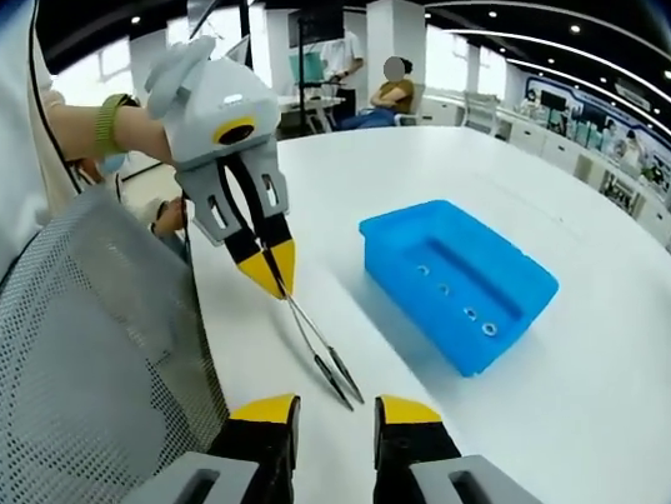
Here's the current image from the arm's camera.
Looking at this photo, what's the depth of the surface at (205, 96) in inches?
About 4.4 inches.

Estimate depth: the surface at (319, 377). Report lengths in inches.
The surface at (319, 377) sits about 7.0 inches away.

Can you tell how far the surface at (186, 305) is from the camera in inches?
It's about 9.5 inches away.

